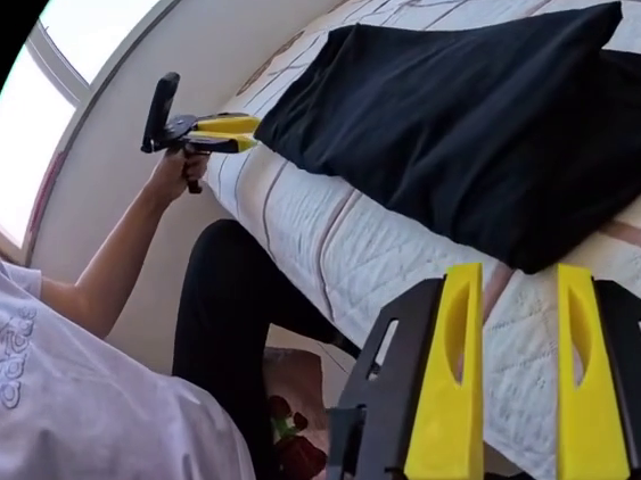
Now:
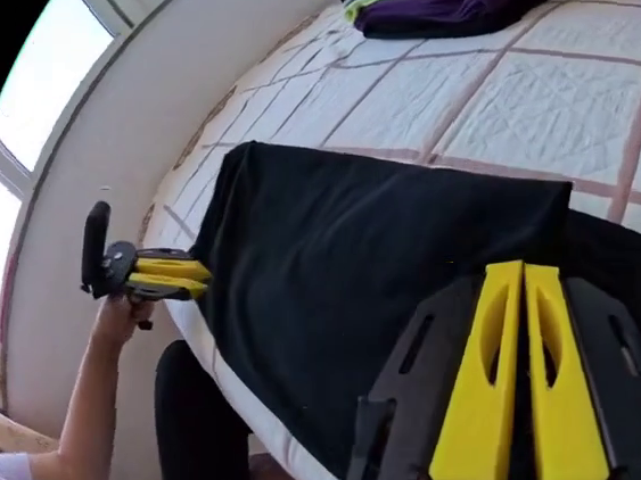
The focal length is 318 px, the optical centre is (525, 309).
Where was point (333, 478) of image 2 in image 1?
[359, 255]
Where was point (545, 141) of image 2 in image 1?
hidden
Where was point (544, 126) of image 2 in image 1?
hidden
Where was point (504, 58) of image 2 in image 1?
out of view
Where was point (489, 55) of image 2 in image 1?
out of view
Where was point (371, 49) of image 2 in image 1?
out of view
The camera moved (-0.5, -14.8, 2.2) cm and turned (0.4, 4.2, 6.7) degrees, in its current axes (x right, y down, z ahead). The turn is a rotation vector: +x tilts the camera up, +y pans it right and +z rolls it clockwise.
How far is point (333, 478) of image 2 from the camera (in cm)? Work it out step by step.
In image 1: (359, 255)
Lens distortion: too large to triangulate
Estimated depth ≈ 19.1 cm
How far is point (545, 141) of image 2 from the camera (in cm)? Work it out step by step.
In image 1: hidden, so can't triangulate
Estimated depth ≈ 23.7 cm
